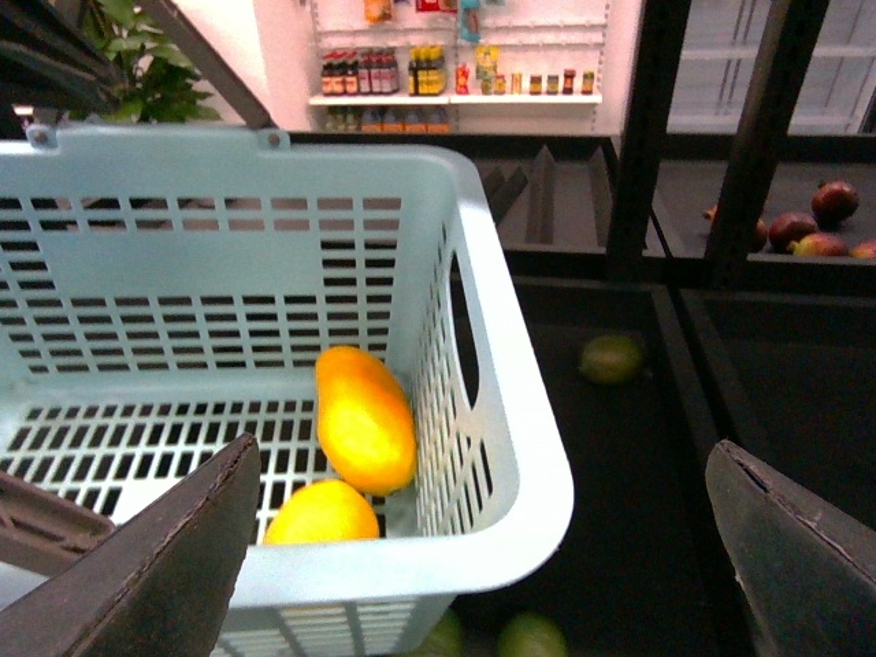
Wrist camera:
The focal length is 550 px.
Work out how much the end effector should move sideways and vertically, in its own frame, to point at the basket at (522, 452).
19 mm right, 54 mm down
